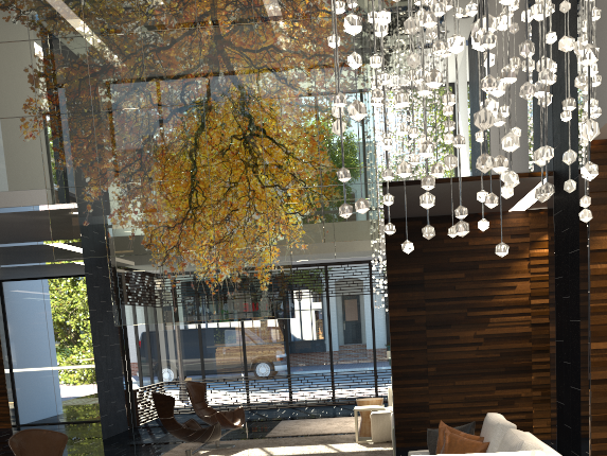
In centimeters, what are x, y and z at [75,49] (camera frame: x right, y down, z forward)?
(-180, -134, 808)

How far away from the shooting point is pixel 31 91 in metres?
8.09

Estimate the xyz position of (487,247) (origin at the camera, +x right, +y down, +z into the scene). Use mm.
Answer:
(2245, 230, 11475)

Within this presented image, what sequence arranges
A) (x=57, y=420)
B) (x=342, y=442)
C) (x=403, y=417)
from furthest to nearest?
1. (x=57, y=420)
2. (x=403, y=417)
3. (x=342, y=442)

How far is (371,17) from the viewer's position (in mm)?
2728

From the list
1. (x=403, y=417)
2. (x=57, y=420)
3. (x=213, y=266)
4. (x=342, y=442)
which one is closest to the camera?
(x=213, y=266)

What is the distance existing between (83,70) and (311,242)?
2.26 m

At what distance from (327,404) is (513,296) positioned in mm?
3772

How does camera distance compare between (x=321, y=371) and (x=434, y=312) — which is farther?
(x=434, y=312)

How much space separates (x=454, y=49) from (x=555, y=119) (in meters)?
6.09

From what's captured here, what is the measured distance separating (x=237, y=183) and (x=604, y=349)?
3.22 metres

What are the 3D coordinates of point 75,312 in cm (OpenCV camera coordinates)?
(-440, 161, 1814)

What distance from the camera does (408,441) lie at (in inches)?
445

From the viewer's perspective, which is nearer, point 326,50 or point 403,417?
point 326,50

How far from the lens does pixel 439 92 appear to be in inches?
344

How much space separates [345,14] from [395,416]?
5.21 metres

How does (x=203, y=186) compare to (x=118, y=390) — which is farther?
(x=118, y=390)

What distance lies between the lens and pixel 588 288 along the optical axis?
7.13 meters

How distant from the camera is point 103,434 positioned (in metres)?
8.69

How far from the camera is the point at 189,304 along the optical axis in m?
7.81

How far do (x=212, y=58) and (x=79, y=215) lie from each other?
1.64 m

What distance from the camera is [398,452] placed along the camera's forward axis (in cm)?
1085

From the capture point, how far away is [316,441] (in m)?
8.52
